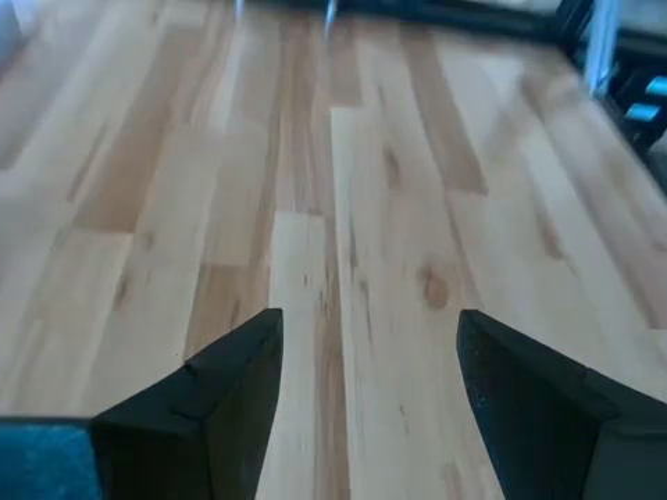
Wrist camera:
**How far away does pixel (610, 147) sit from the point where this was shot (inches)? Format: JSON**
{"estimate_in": 17.6}

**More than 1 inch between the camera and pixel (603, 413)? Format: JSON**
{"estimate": true}

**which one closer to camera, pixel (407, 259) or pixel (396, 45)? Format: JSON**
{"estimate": "pixel (407, 259)"}

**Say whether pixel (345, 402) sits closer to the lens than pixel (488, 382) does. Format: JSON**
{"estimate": false}

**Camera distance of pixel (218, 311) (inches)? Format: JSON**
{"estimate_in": 10.2}

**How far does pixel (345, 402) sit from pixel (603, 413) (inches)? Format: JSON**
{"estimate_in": 7.4}

